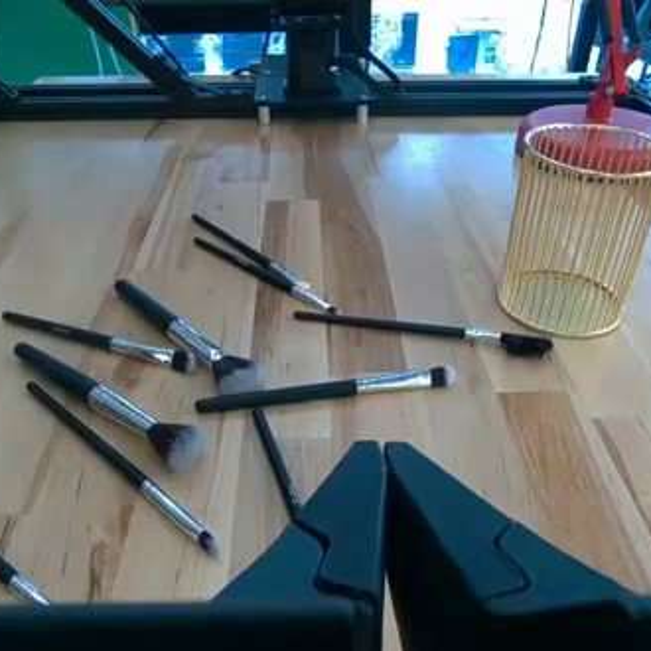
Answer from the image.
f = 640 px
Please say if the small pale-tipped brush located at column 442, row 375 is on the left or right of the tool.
Right, as far as I can tell.
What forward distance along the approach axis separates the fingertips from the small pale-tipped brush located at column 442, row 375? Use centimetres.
22.0 cm from the fingertips.
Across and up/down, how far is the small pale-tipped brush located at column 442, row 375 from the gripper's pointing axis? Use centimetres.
The gripper should go 4.8 cm to the right and 7.3 cm down.
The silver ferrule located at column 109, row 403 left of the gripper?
Yes
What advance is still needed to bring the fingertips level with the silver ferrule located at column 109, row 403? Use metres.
I'd say 0.188 m.
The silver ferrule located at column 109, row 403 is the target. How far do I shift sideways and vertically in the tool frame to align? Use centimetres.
To line the gripper up with the silver ferrule located at column 109, row 403 in its own frame, it should move 12.0 cm to the left and 7.5 cm down.
